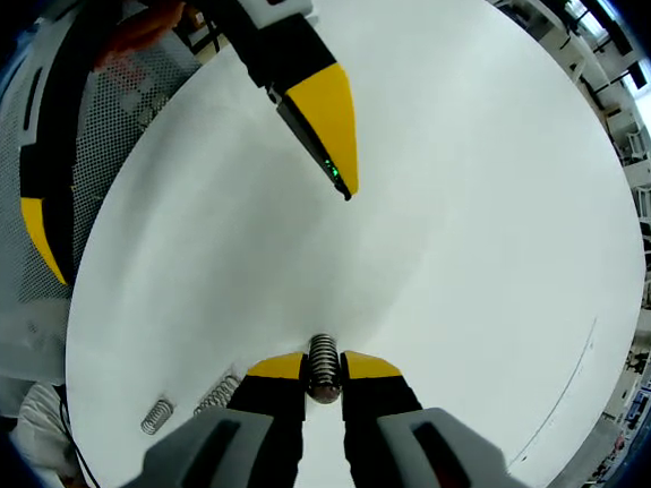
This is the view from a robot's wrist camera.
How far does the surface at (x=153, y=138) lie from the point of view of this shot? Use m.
0.146 m
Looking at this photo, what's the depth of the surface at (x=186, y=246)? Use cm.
14.3 cm
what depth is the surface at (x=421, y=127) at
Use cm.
15.6 cm
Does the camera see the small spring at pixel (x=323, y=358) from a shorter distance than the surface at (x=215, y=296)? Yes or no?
yes
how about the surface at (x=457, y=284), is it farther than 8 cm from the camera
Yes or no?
yes
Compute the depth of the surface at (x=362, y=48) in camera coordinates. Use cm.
15.9 cm
